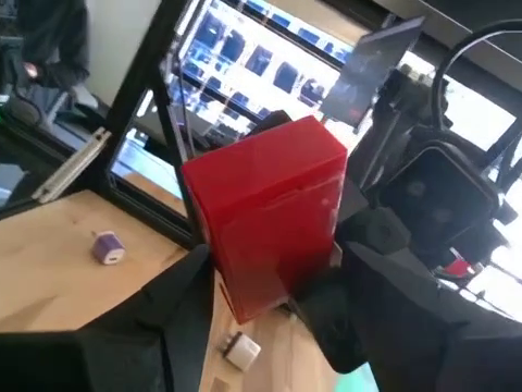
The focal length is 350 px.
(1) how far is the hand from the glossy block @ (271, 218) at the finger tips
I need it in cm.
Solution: roughly 3.1 centimetres
